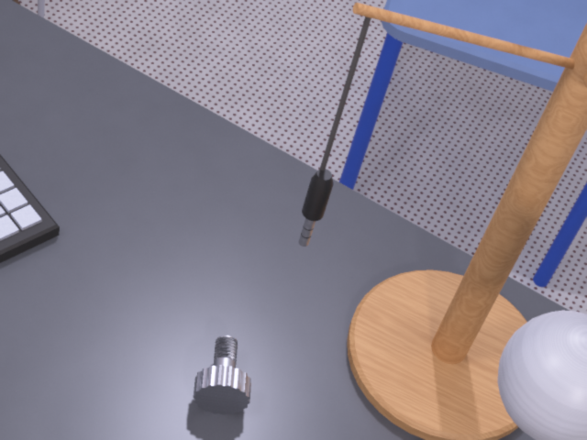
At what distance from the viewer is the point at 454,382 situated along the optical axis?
2.841 feet

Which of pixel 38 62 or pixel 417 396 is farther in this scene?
pixel 38 62

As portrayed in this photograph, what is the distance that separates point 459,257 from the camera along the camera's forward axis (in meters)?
0.960

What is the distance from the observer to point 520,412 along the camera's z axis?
57.9 cm

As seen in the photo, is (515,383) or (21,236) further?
(21,236)

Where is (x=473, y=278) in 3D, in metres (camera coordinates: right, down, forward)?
(0.120, 0.039, 0.805)

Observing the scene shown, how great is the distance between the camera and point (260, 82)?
92.17 inches

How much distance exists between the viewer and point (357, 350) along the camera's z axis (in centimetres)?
86.8

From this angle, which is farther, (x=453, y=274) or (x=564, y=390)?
(x=453, y=274)

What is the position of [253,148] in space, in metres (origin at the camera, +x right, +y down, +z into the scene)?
(-0.033, -0.058, 0.993)

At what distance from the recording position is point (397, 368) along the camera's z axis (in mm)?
865

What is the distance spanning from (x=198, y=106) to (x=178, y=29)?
4.645 ft

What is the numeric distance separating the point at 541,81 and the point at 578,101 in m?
1.161

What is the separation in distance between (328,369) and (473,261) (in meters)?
0.141

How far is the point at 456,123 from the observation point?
2.368 m

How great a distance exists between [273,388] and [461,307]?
14.3 cm

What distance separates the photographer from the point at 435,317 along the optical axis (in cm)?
90.0
